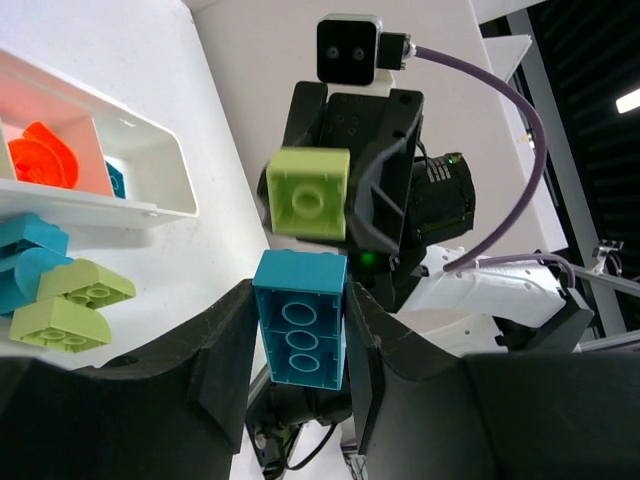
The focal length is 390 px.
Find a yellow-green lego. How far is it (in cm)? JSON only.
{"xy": [307, 179], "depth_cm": 16.0}
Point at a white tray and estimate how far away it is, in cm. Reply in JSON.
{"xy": [96, 125], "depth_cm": 34.2}
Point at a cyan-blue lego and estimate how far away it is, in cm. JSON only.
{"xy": [298, 285], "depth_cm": 13.2}
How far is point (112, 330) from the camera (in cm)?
32.9
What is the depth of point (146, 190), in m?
0.425
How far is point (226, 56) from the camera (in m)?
0.840
